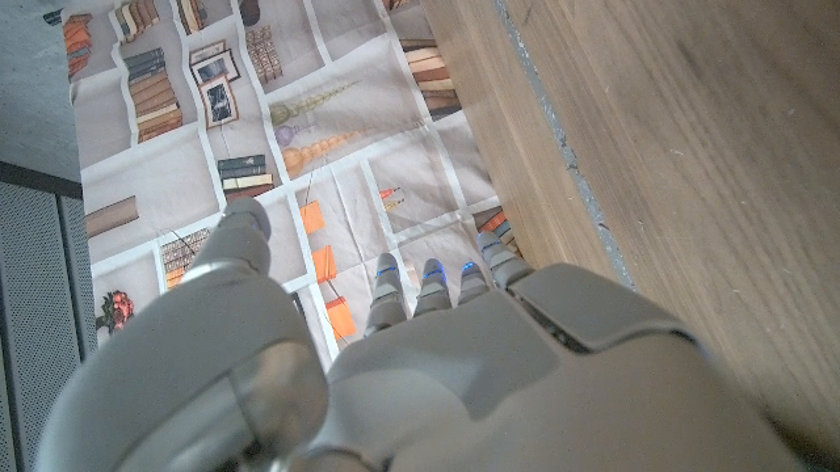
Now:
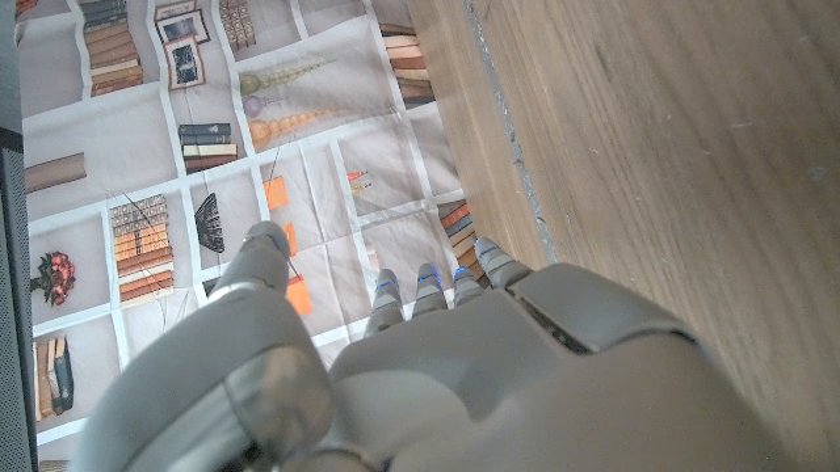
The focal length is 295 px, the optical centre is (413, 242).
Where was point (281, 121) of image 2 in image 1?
[312, 146]
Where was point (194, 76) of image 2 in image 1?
[228, 113]
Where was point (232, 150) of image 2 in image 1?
[268, 179]
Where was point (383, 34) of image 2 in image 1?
[405, 50]
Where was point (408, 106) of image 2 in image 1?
[435, 118]
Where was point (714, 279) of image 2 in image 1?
out of view
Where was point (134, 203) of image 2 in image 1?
[182, 239]
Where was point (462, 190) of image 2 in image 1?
[498, 197]
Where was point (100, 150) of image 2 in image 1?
[149, 191]
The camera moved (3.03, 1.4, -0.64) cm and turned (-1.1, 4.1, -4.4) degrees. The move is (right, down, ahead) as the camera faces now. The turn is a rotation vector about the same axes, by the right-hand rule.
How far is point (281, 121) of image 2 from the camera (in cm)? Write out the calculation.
Match in image 1: (312, 146)
Lens distortion: small, but non-square pixels can throw off triangulation
Depth ~ 57.9 cm
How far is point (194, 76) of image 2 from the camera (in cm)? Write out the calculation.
Match in image 1: (228, 113)
Lens distortion: small, but non-square pixels can throw off triangulation
Depth ~ 60.3 cm
